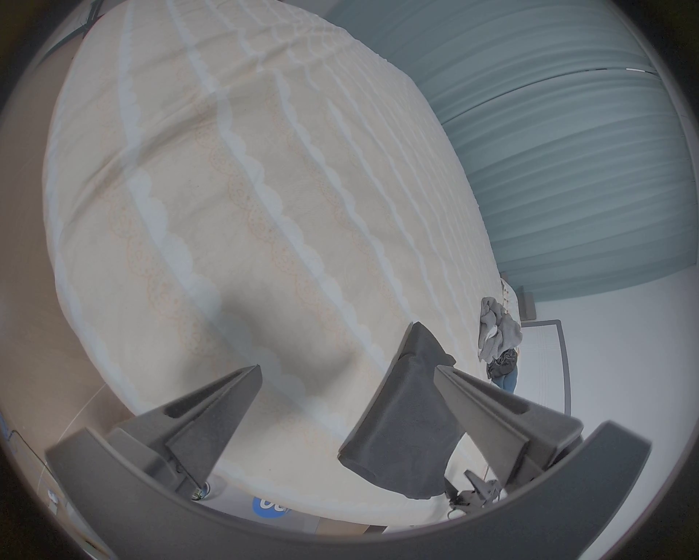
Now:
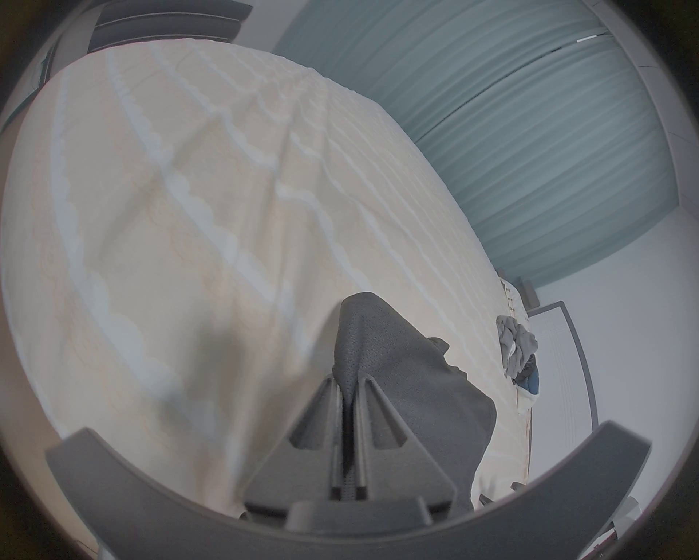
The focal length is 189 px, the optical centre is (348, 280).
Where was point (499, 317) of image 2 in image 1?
[486, 298]
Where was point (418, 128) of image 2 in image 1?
[445, 112]
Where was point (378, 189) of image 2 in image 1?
[360, 106]
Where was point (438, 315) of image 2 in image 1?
[392, 213]
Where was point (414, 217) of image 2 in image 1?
[396, 144]
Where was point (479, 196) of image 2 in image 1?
[495, 192]
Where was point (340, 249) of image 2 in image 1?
[291, 107]
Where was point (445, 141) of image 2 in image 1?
[470, 130]
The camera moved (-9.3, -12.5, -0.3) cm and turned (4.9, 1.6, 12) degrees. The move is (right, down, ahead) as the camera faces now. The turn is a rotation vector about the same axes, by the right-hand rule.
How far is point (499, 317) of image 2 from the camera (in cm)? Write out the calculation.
Same point in image 1: (486, 298)
Lens distortion: too large to triangulate
Estimated depth ≈ 57.4 cm
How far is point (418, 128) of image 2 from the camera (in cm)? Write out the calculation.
Same point in image 1: (445, 112)
Lens distortion: too large to triangulate
Estimated depth ≈ 109.6 cm
